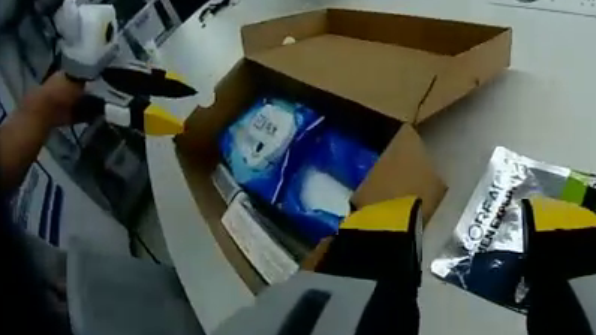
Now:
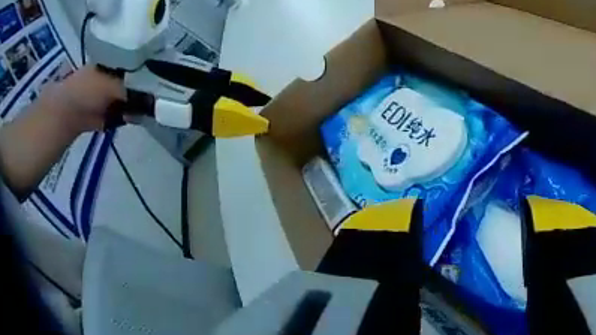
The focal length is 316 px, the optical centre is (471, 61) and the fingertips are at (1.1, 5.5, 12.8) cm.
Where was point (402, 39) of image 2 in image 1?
[261, 70]
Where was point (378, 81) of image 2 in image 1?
[252, 103]
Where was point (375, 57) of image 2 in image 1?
[246, 85]
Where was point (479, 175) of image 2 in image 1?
[293, 145]
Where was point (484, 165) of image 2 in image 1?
[296, 139]
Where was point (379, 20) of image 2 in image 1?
[246, 58]
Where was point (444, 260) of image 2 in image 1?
[278, 200]
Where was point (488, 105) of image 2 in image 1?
[307, 105]
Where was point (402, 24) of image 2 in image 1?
[260, 60]
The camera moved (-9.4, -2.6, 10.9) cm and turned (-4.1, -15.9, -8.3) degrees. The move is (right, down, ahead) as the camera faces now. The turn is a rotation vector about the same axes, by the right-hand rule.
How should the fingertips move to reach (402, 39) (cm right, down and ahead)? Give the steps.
Match in image 1: (261, 70)
Lens distortion: too large to triangulate
Depth ~ 26.3 cm
Right of the camera = (x - centre x) * depth / focal length = (402 - 471) * 26.3 / 316 = -5.7 cm
Down from the camera = (y - centre y) * depth / focal length = (39 - 61) * 26.3 / 316 = -1.8 cm
From the fingertips = (right, down, depth) - fingertips = (-5.7, -1.8, 26.3) - (1.1, 5.5, 12.8) = (-6.8, -7.3, 13.5) cm
Between the fingers? no
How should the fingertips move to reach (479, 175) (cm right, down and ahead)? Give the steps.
Match in image 1: (293, 145)
Lens distortion: too large to triangulate
Depth ~ 17.0 cm
Right of the camera ~ 0.5 cm
Down from the camera ~ 6.4 cm
From the fingertips = (right, down, depth) - fingertips = (0.5, 6.4, 17.0) - (1.1, 5.5, 12.8) = (-0.6, 0.9, 4.2) cm
Between the fingers? no
